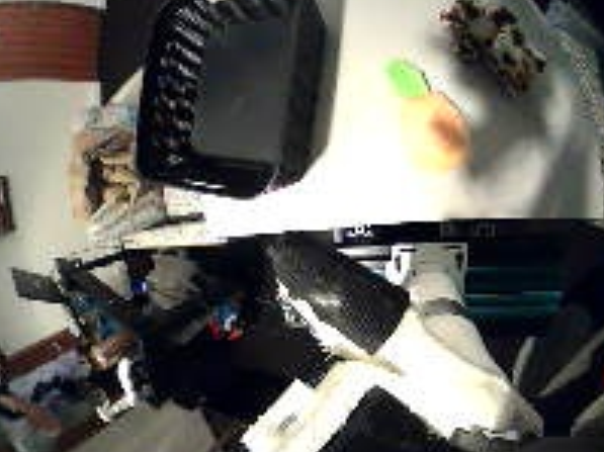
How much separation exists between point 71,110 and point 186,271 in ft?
7.581

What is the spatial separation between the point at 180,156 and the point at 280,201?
9.82 inches

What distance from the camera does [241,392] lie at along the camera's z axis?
1176 mm

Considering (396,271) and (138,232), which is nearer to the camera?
(396,271)

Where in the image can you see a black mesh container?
(232, 77)

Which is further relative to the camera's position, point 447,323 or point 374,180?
point 374,180

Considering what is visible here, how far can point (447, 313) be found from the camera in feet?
0.757

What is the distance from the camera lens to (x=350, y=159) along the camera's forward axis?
36.3 centimetres

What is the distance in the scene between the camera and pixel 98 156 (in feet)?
2.144

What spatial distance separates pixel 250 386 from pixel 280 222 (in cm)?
136.4

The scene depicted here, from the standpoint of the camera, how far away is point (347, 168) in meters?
0.367

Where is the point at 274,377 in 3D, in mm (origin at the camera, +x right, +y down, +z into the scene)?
(-146, 1014, 1324)

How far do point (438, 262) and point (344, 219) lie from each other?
17.5 centimetres

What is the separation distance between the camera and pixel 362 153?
1.166 feet

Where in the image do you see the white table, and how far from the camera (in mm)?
(377, 177), 354 mm

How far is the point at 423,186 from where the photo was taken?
1.089 feet

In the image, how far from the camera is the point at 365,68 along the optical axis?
330 mm

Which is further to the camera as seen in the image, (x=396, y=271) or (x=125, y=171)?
(x=125, y=171)

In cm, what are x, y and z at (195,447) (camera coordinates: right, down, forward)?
(-81.5, 189.4, 123.6)
